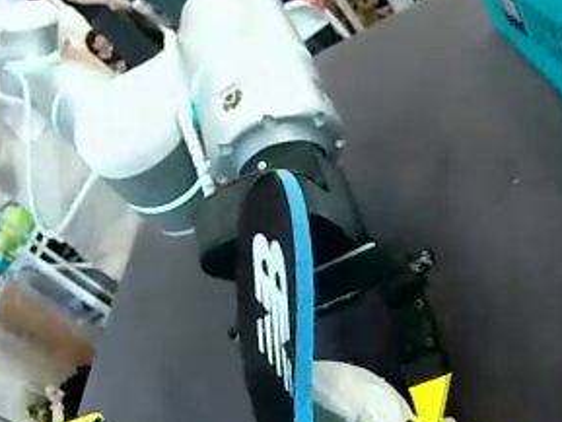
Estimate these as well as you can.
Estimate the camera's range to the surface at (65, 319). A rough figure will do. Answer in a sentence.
The surface at (65, 319) sits 1.9 meters from the camera.
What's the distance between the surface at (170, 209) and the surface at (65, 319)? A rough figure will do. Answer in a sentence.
A straight line from the surface at (170, 209) to the surface at (65, 319) would be 1.9 meters long.
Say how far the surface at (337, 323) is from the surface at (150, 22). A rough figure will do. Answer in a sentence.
Measured point to point, the surface at (337, 323) and the surface at (150, 22) are 2.7 meters apart.
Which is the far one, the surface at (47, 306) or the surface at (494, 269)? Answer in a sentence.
Of the pair the surface at (47, 306) and the surface at (494, 269), the one farther out is the surface at (47, 306).
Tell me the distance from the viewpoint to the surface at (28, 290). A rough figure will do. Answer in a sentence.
The z-distance from the camera to the surface at (28, 290) is 1.8 meters.
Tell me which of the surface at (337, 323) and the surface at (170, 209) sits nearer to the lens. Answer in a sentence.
Of the surface at (337, 323) and the surface at (170, 209), the camera is closer to the surface at (337, 323).
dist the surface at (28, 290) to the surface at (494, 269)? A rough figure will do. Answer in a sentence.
The surface at (28, 290) and the surface at (494, 269) sit about 2.1 meters from each other.
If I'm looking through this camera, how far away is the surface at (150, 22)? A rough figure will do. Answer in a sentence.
The depth of the surface at (150, 22) is 2.4 meters.
